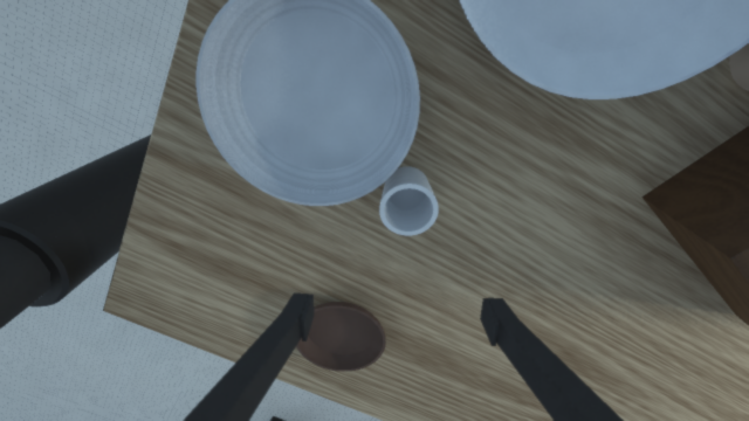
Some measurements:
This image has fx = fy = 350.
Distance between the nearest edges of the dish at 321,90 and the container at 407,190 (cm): 0.5
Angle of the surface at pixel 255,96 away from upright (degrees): 90
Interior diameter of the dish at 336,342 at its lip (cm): 7.8
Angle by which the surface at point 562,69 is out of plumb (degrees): 54
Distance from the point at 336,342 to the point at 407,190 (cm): 17.3
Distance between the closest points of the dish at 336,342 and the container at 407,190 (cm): 9.6
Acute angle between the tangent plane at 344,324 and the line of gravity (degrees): 90
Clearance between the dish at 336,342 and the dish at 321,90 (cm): 10.4
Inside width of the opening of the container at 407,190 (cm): 3.1
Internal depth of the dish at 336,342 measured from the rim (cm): 1.2
